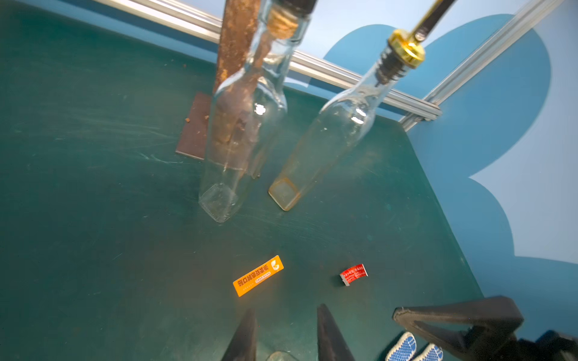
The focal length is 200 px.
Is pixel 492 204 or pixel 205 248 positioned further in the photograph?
pixel 492 204

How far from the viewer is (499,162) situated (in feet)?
1.676

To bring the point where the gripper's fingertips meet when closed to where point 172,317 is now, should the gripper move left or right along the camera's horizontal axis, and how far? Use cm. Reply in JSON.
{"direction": "left", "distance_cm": 13.3}

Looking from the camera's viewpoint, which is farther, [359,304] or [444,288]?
[444,288]

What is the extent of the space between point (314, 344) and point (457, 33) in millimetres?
717

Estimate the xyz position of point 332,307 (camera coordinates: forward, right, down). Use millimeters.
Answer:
(325, 76, 167)

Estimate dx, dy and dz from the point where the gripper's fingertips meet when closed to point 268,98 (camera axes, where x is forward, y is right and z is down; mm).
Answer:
(59, -13, -120)

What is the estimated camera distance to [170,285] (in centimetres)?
24.9

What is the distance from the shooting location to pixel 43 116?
26.7cm

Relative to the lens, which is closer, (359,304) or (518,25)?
(359,304)

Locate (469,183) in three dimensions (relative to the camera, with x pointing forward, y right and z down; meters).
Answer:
(0.561, 0.513, -0.034)

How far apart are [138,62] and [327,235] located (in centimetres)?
44.8

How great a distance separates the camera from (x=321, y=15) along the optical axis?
425 mm

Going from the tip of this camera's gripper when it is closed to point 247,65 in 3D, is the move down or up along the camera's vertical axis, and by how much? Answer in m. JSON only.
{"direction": "up", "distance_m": 0.136}

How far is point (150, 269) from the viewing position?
0.813ft

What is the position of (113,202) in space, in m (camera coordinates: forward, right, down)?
(0.260, -0.221, 0.008)

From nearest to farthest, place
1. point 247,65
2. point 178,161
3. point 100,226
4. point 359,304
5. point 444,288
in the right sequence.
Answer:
point 247,65 → point 100,226 → point 178,161 → point 359,304 → point 444,288

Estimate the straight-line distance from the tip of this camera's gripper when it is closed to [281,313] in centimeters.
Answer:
22.2

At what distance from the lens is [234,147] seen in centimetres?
17.9

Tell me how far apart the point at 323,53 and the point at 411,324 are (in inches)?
20.95

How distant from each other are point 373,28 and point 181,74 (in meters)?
0.432

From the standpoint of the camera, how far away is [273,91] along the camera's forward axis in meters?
0.153

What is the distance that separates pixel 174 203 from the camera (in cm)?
28.9

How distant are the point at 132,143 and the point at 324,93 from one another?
463 mm

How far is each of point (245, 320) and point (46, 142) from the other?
352mm

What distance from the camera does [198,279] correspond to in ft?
0.867

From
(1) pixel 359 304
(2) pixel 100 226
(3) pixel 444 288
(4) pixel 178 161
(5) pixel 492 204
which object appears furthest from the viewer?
(5) pixel 492 204
